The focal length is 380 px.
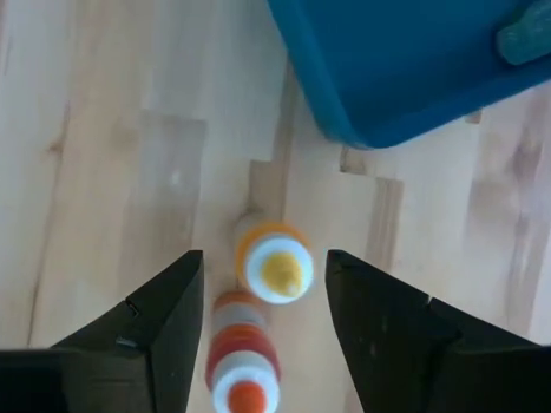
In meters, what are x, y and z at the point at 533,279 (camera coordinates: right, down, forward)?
(0.171, 0.048, 0.273)

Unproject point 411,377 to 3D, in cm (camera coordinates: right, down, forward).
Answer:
(2.4, 3.0, 7.0)

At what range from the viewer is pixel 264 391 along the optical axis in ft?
0.499

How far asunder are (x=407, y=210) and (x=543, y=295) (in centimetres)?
11.0

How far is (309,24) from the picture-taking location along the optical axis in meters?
0.243

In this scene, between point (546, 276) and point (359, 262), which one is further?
point (546, 276)

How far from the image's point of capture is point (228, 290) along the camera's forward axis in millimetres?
246

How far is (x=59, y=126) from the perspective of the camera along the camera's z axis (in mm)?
226

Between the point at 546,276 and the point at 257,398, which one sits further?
the point at 546,276

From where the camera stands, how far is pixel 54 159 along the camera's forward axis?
22.6 centimetres

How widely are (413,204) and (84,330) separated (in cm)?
23.3

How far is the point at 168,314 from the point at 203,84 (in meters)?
0.197

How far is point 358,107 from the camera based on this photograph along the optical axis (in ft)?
0.823

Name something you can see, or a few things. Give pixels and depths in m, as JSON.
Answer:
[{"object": "yellow-topped bottle", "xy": [273, 263], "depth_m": 0.148}]

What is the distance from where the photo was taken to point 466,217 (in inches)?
10.43

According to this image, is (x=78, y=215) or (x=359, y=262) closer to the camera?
(x=359, y=262)

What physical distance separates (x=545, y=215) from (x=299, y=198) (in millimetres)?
165

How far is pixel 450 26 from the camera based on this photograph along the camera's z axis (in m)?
0.257
